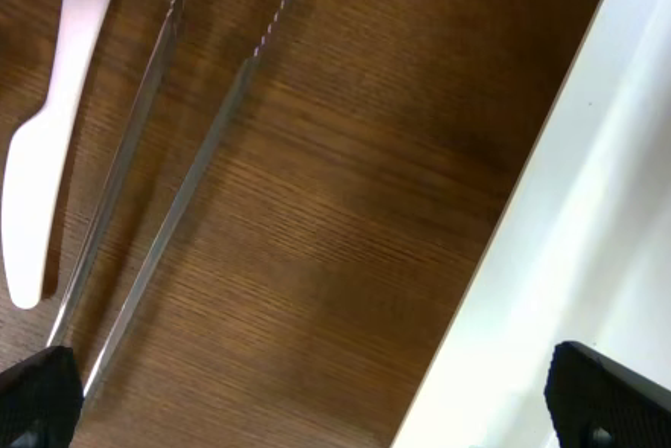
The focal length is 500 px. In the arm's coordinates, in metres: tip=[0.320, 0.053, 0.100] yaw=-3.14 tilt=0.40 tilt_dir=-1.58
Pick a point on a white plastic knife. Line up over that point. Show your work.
White plastic knife: pixel (28, 174)
Spot straight below the gripper: (314, 263)
Offset right in the image ≈ -0.115 m
Offset up in the image ≈ 0.036 m
Image right, in the arm's axes = (cos(yaw), sin(yaw)) = (cos(-3.14), sin(-3.14)) = (-1.000, -0.002)
Image up, in the arm's axes = (-sin(yaw), cos(yaw)) = (0.002, -1.000)
Move = offset right × image right + offset up × image up = -0.115 × (-1.000, -0.002) + 0.036 × (0.002, -1.000) = (0.115, -0.036) m
New position = tip + move = (0.320, 0.053) + (0.115, -0.036) = (0.435, 0.017) m
Length of the move = √(0.115² + (-0.036)²) = 0.121 m
Already lined up (within 0.02 m)? 0.121 ≥ 0.02, so no
